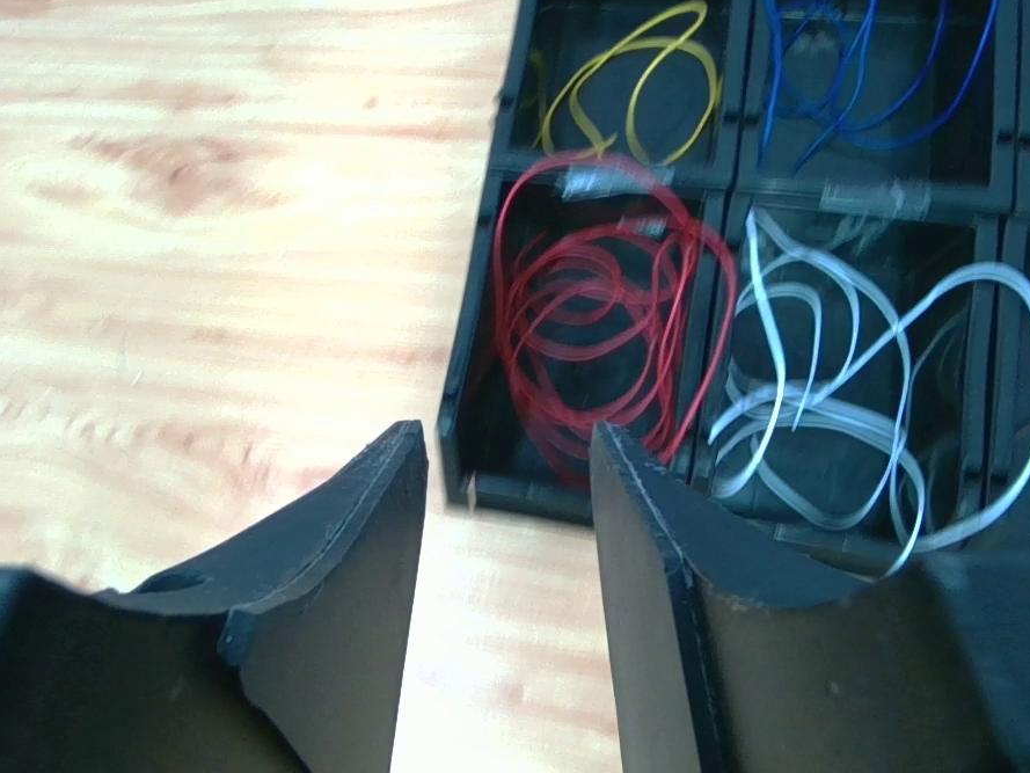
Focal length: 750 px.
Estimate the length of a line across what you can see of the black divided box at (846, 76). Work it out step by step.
Actual span ≈ 12.0 cm
Endpoints: (749, 73), (1015, 83)
Apparent span = √((1015 − 749)² + (83 − 73)²) = 266 px
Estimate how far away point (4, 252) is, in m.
0.515
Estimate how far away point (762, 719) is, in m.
0.055
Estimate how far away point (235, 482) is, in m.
0.455
